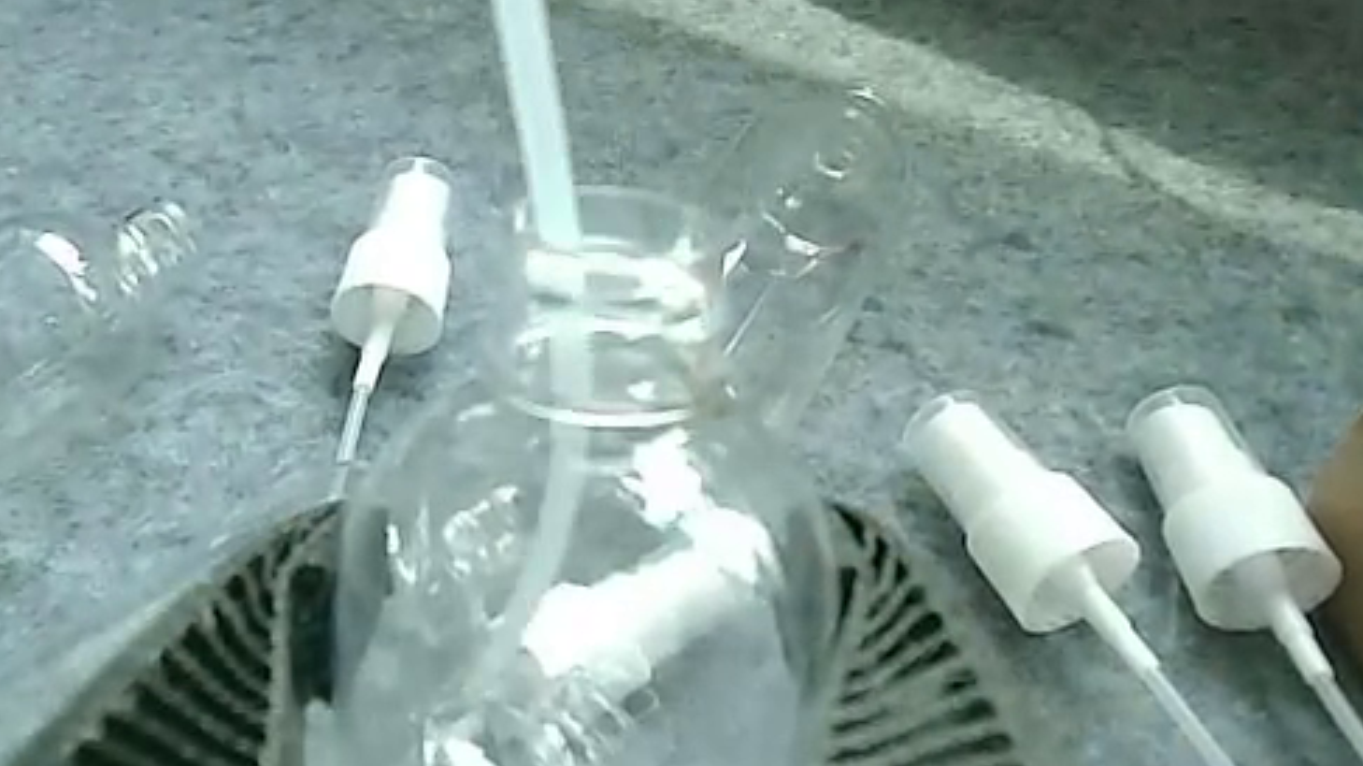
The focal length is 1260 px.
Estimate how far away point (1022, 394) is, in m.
0.254
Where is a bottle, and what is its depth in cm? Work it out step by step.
Location: (567, 761)
Endpoints: (340, 573), (828, 573)
Size in pixels = 828 - 340 = 488 px
Real size ≈ 4.1 cm
Depth = focal length · real size / size in pixels = 1260 · 4.1 / 488 = 10.6 cm
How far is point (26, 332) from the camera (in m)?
0.269
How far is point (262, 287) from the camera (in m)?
0.278
